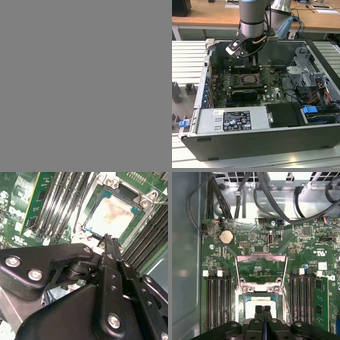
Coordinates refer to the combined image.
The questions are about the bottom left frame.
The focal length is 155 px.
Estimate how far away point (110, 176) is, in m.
0.16
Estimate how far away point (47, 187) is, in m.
0.16
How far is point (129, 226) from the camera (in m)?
0.19
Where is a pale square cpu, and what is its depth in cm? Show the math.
Location: (110, 215)
Edge pixels: (101, 235), (122, 200)
Apparent size = sqrt((122 - 101)**2 + (235 - 200)**2) = 41 px
True size ~ 4.8 cm
Distance = focal length * true size / apparent size = 155 * 4.8 / 41 = 18.1 cm
